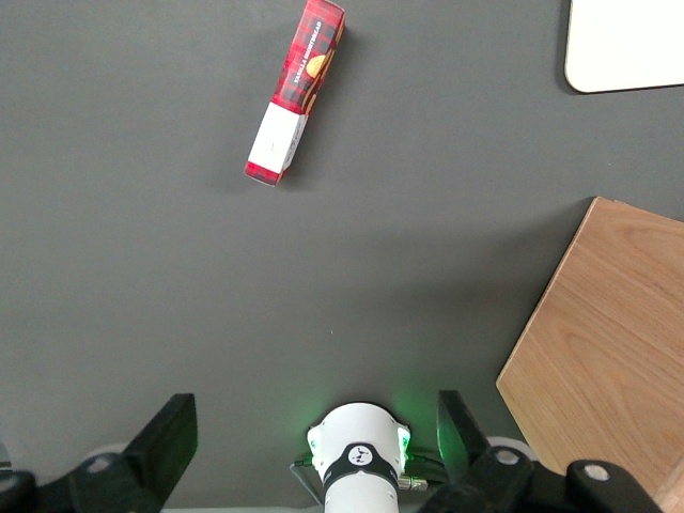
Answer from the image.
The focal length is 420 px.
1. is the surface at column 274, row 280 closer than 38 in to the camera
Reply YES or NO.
YES
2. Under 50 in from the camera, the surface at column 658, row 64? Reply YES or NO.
YES
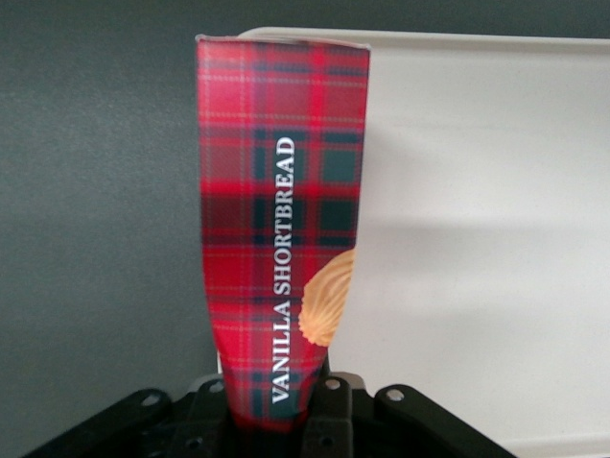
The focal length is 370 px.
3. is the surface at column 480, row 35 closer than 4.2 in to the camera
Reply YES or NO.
NO
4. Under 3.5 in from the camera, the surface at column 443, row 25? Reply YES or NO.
NO
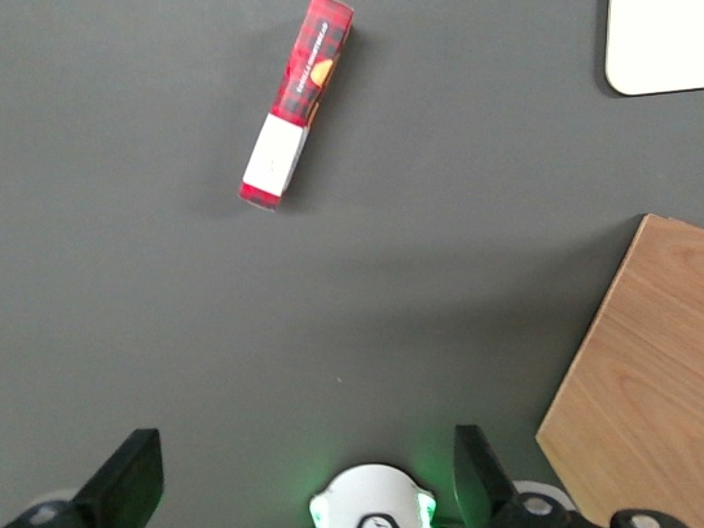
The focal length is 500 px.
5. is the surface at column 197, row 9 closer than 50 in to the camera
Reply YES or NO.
YES
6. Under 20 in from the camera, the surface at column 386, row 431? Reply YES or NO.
NO
